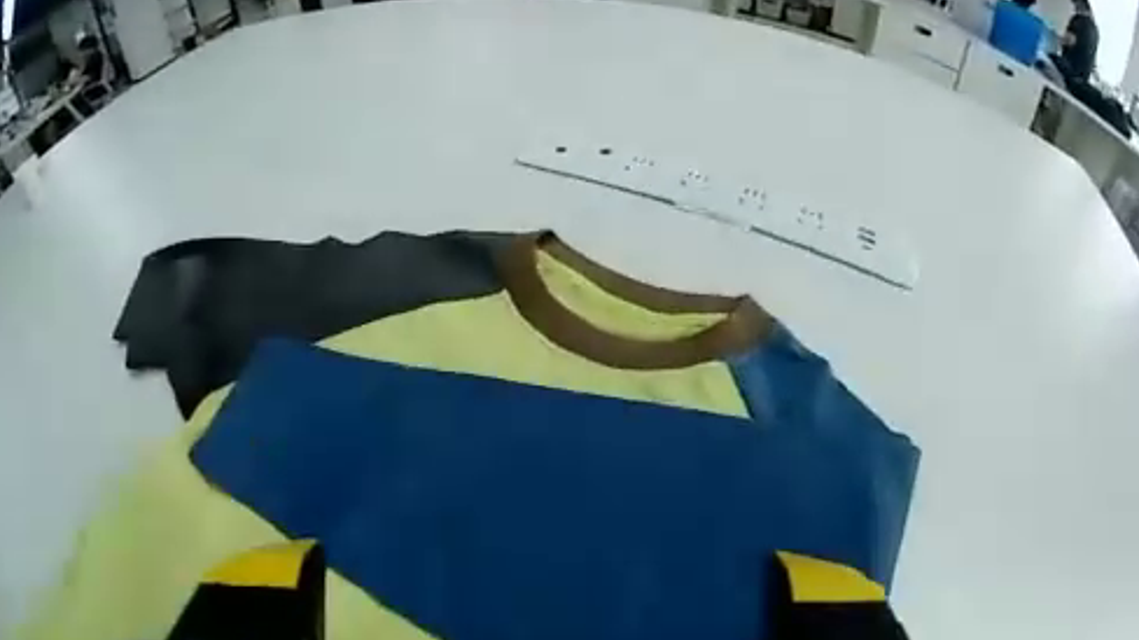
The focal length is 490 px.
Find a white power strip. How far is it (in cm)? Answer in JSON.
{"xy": [846, 239], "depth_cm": 27.8}
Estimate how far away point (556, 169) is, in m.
0.34
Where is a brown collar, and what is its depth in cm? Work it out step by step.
Position in the image: (748, 323)
Opposite edges: (500, 273), (740, 352)
Apparent size = √((740 − 500)² + (352 − 273)²) = 253 px
Actual size ≈ 12.9 cm
Distance = focal length × actual size / apparent size = 490 × 12.9 / 253 = 25.0 cm
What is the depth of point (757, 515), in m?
0.17
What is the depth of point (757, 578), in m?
0.15
